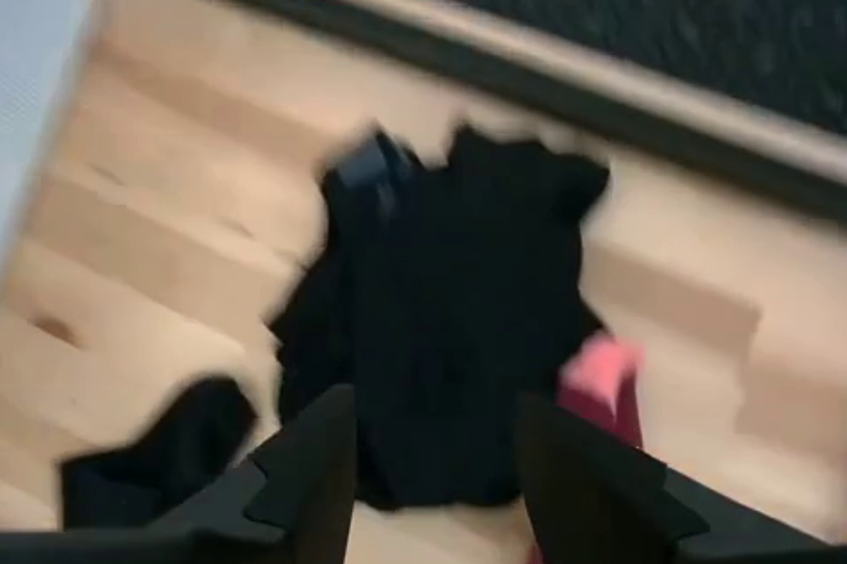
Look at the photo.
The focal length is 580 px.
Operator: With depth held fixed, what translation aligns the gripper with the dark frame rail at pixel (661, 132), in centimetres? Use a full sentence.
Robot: The planar move that aligns the end effector with the dark frame rail at pixel (661, 132) is 13.1 cm right and 4.1 cm up.
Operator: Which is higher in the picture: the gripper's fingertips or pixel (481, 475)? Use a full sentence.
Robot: In the picture, the gripper's fingertips appear higher than pixel (481, 475).
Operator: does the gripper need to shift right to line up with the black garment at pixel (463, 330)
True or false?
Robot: true
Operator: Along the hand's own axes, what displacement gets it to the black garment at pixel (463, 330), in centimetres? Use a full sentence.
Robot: The TCP reaches the black garment at pixel (463, 330) after a tool-frame translation of 2.6 cm right, 4.5 cm down and 15.4 cm forward.
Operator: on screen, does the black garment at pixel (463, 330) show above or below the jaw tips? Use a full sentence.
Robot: The black garment at pixel (463, 330) appears above the jaw tips in the picture.
